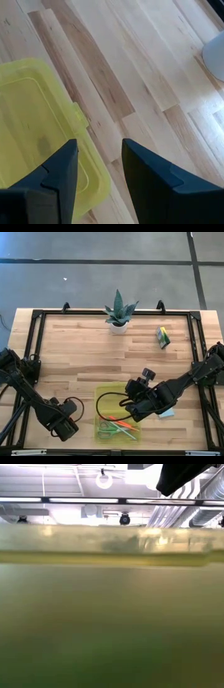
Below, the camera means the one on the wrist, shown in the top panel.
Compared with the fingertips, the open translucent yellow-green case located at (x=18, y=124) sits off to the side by 102 millimeters left.
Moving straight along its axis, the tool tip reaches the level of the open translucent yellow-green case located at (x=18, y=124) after 159 millimeters.
